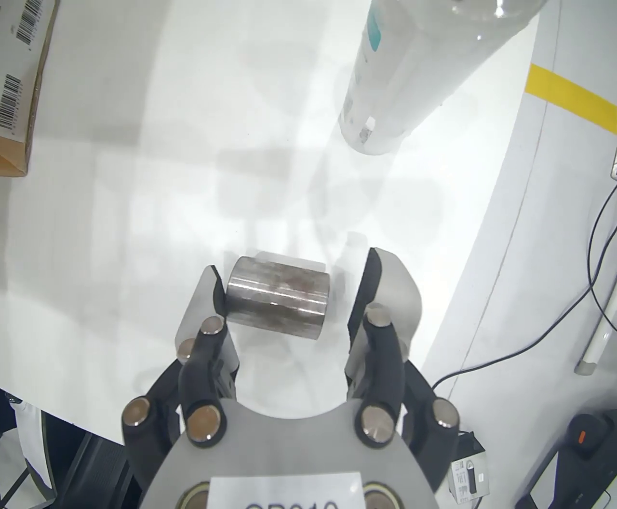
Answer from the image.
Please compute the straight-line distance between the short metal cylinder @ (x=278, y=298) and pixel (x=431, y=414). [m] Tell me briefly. Going straight from the short metal cylinder @ (x=278, y=298) to pixel (x=431, y=414) covers 0.072 metres.
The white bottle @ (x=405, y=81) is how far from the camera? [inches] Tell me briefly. Along the camera's viewing axis, the white bottle @ (x=405, y=81) is 2.8 inches out.
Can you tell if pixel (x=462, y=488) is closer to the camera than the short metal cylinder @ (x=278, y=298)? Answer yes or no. No
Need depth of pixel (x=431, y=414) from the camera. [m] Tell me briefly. The camera is separated from pixel (x=431, y=414) by 0.068 metres.
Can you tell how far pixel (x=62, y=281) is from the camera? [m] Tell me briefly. The range from the camera to pixel (x=62, y=281) is 0.162 metres.
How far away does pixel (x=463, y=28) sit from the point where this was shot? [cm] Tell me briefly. From the lens, pixel (x=463, y=28) is about 4.7 centimetres away.
